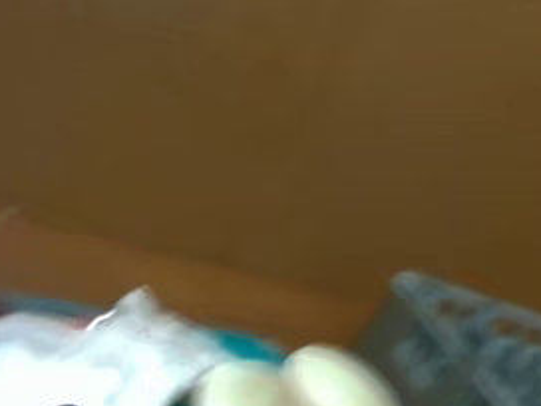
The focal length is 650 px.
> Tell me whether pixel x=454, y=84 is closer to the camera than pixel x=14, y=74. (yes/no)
No
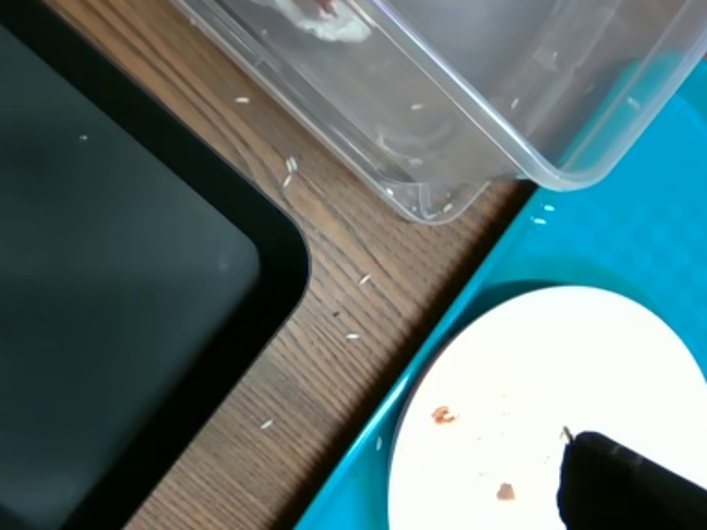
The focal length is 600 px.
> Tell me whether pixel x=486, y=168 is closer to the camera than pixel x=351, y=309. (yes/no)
Yes
